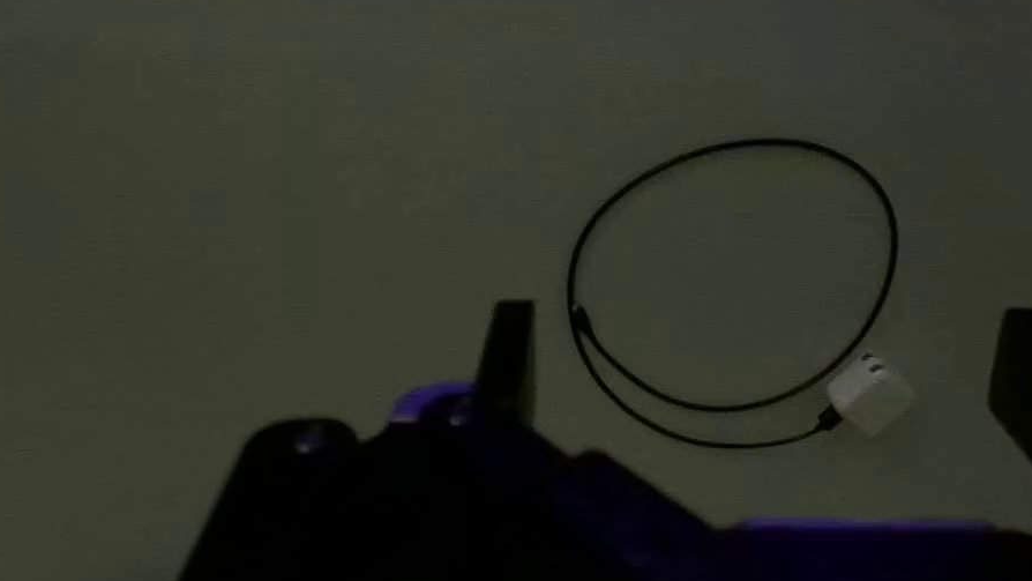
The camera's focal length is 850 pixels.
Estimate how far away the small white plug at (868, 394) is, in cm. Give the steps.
Actual size ≈ 4.7 cm
Opposite edges: (846, 367), (891, 421)
Size in the image = √((891 - 846)² + (421 - 367)²) = 70 px
Depth = focal length × actual size / size in the image = 850 × 4.7 / 70 = 57.1 cm
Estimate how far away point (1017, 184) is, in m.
0.553
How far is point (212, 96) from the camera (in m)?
0.433
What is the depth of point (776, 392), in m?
0.602
